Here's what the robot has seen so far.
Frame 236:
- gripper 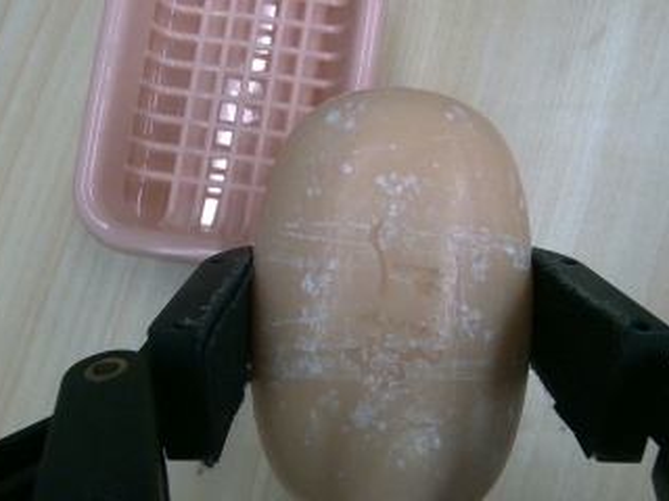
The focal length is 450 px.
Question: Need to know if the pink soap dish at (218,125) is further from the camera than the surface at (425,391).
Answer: yes

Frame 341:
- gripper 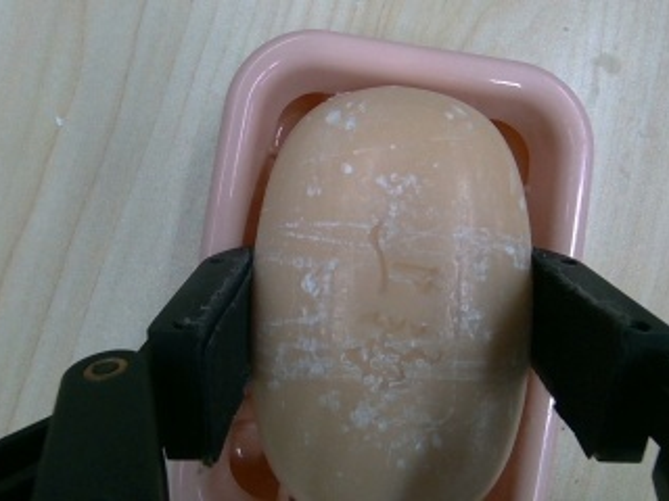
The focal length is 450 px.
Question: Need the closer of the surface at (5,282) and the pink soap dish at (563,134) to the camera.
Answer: pink soap dish at (563,134)

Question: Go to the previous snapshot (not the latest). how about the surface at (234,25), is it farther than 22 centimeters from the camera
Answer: no

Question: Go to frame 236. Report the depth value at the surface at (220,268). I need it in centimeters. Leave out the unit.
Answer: 8.6

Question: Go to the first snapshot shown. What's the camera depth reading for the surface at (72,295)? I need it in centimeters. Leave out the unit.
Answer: 16.9

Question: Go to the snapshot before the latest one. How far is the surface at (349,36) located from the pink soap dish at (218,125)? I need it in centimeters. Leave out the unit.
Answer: 5.3

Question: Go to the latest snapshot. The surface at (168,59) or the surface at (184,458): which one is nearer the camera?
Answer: surface at (184,458)

